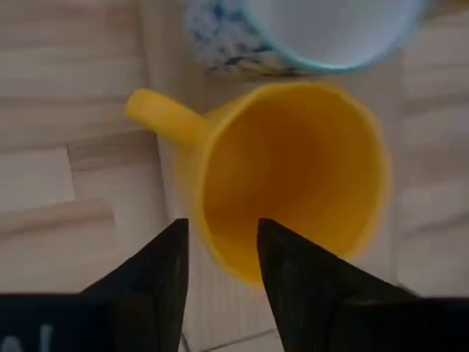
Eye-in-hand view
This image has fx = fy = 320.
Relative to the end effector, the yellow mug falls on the right.
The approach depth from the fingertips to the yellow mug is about 2.1 inches.
